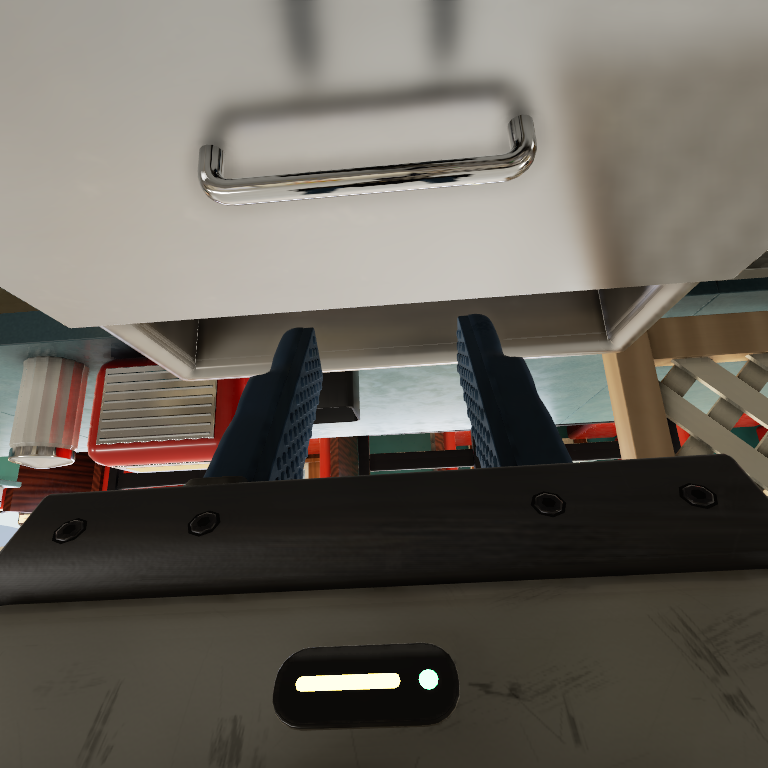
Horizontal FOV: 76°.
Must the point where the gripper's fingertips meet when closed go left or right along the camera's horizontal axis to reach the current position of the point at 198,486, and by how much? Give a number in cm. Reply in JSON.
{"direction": "left", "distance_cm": 3.1}

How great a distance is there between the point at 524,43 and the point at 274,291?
0.159 meters

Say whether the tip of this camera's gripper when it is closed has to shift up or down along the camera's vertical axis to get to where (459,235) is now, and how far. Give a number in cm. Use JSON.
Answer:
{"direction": "up", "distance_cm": 5.2}

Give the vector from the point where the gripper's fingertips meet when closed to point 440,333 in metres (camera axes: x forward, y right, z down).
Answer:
(0.212, 0.042, -0.027)

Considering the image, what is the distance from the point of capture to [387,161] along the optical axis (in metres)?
0.167

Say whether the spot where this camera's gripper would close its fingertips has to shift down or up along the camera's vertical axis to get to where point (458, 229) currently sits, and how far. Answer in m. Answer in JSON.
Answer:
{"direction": "up", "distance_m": 0.053}

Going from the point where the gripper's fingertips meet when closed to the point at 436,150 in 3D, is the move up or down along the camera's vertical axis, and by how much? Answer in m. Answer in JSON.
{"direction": "up", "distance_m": 0.066}

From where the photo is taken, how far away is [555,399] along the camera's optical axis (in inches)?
38.32

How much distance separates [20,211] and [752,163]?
27.0 centimetres

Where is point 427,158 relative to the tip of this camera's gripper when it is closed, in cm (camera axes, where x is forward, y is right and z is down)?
(0.3, 1.4, -6.5)

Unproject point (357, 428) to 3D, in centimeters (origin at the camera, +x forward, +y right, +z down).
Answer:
(114.8, -6.2, 10.4)

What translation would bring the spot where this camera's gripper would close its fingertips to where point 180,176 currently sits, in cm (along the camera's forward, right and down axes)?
(0.6, -7.2, -6.0)

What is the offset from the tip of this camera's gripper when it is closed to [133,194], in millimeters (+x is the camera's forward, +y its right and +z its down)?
(14, -92, -57)

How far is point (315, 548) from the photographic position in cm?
6.7

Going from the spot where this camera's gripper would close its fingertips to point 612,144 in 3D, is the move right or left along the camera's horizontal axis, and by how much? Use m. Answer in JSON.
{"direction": "right", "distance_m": 0.076}

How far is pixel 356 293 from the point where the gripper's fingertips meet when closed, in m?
0.101

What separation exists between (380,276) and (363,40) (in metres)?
0.120

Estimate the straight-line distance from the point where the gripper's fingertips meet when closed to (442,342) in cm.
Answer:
21.5

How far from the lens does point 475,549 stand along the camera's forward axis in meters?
0.064

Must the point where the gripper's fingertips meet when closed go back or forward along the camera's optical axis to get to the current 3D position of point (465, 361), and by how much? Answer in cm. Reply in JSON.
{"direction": "back", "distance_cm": 2.7}
